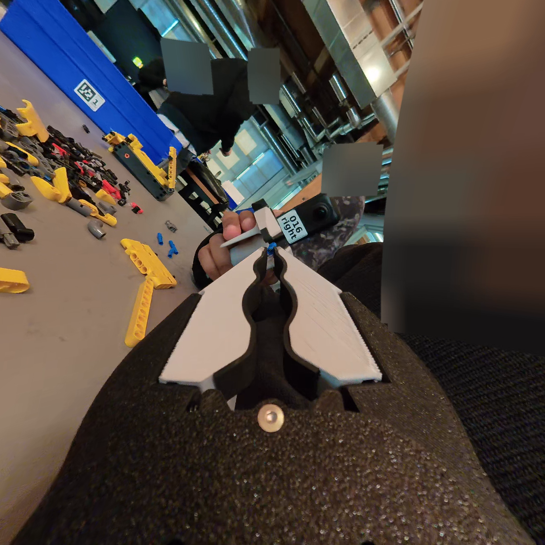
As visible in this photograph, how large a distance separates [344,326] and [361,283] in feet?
0.798

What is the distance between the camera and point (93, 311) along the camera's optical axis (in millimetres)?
136

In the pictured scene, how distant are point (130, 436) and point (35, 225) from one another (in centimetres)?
16.6

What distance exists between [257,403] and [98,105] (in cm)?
58.3

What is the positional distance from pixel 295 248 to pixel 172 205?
0.292m

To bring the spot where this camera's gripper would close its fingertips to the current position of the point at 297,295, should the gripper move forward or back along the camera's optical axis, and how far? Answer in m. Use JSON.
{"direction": "back", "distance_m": 0.058}

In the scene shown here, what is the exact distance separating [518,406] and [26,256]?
1.025 feet

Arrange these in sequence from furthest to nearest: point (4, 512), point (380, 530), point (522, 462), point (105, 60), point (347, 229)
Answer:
point (347, 229) > point (105, 60) > point (522, 462) > point (4, 512) > point (380, 530)

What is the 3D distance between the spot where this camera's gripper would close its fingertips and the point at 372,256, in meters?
0.231

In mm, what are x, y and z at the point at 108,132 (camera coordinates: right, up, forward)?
(-326, 280, 455)

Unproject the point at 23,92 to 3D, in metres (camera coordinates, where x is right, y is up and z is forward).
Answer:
(-0.301, 0.218, 0.277)

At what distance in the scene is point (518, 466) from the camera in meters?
0.132

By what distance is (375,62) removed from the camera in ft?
7.243

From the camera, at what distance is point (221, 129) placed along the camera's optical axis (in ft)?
4.243

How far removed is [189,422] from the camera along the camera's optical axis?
0.168 ft

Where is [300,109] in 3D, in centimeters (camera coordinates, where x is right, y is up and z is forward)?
(50.4, 293.2, 411.8)

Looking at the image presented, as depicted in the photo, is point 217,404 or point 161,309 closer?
point 217,404

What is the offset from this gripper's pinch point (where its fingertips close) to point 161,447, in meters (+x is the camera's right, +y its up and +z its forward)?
(-0.023, -0.050, -0.106)

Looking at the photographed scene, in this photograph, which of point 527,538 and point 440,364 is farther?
point 440,364

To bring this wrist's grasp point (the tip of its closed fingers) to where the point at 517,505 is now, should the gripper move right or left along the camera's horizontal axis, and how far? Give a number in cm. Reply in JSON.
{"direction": "right", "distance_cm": 13.1}

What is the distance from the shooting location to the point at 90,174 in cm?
26.5

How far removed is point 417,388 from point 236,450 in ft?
0.162

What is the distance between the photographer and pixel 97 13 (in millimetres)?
1476

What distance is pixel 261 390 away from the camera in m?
0.204

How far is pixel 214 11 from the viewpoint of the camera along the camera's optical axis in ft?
12.998

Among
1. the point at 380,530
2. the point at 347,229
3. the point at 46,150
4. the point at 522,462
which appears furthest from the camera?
the point at 347,229

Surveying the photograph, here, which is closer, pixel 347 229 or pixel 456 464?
pixel 456 464
